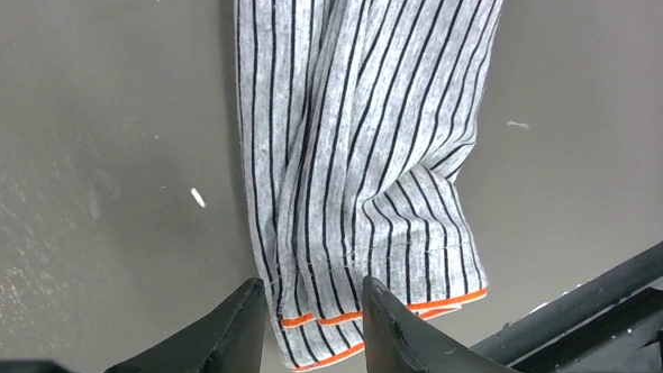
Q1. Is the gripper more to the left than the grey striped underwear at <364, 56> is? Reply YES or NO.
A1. YES

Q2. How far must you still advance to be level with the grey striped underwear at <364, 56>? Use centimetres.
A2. 5.2 cm

